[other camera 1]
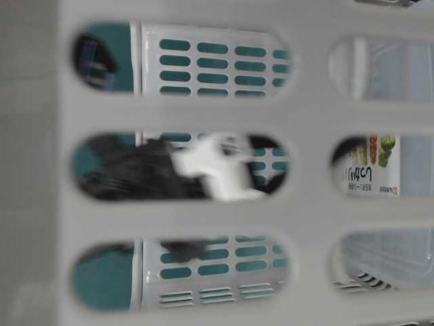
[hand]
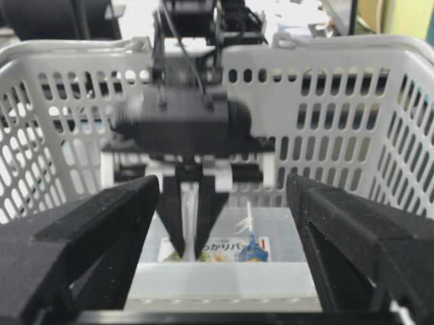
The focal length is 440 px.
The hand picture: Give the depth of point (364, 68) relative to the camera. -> 41.0 centimeters.
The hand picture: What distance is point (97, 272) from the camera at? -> 12.3 centimeters.
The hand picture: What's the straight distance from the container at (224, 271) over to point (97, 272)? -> 10.4 centimeters.
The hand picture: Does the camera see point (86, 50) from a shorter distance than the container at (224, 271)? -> No.
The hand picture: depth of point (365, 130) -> 44.7 centimeters.
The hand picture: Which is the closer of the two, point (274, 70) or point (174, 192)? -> Point (174, 192).
